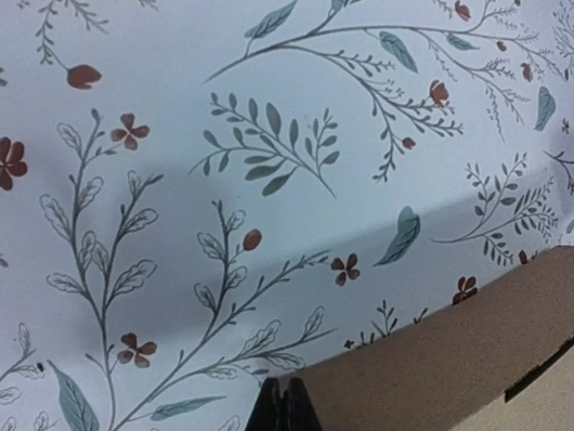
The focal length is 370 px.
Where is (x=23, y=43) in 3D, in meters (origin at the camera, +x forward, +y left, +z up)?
(0.098, 0.093, 0.060)

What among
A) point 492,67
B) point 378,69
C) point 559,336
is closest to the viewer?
point 559,336

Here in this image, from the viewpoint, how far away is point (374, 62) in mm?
139

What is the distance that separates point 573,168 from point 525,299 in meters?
0.118

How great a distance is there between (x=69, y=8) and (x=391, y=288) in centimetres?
16.6

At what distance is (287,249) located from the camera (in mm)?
132

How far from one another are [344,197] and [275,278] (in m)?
0.040

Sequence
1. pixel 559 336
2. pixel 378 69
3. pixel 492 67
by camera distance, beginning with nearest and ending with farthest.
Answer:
pixel 559 336, pixel 378 69, pixel 492 67

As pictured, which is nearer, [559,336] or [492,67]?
[559,336]

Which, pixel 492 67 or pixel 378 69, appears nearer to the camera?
pixel 378 69

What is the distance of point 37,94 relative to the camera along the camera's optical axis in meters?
0.101

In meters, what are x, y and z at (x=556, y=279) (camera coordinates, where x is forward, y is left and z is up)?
(0.142, -0.128, -0.032)

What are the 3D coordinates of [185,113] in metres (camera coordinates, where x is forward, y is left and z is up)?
(0.118, 0.034, 0.034)

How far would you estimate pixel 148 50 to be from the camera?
11.2cm

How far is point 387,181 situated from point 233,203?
62 mm

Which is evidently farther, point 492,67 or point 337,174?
point 492,67

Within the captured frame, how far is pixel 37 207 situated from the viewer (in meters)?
0.104

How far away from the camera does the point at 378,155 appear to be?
141 mm

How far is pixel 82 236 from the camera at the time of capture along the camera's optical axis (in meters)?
0.110

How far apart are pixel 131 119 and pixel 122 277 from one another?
0.053m

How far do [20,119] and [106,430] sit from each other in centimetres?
11.8

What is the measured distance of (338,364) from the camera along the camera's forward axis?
0.133 metres

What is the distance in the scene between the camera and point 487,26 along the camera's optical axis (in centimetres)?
15.9
